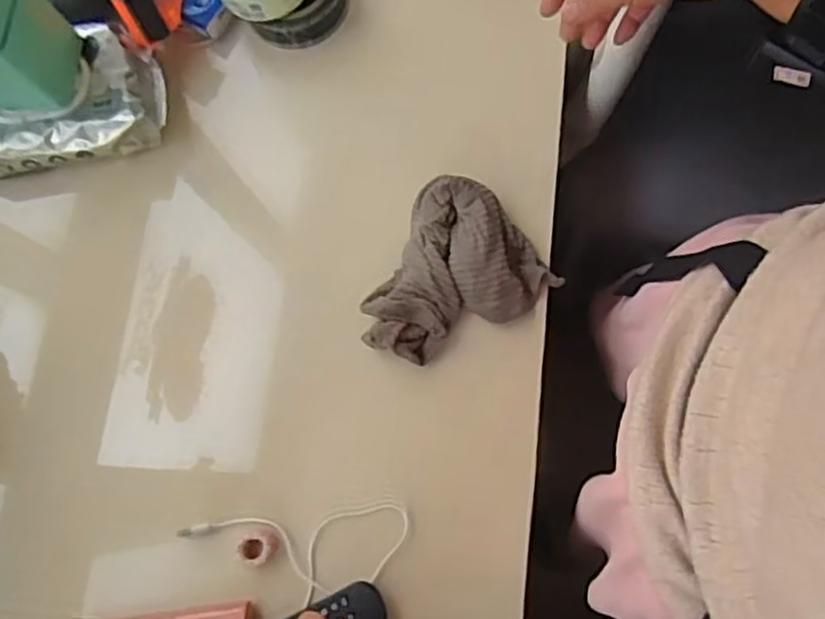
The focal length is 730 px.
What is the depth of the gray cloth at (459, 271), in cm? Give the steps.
Endpoints: (364, 341), (517, 225)
Real span ≈ 17.1 cm
Span in the image = √((517 - 364)² + (341 - 225)²) = 192 px
Distance from the camera = focal length · real span / span in the image = 730 · 17.1 / 192 = 65.0 cm
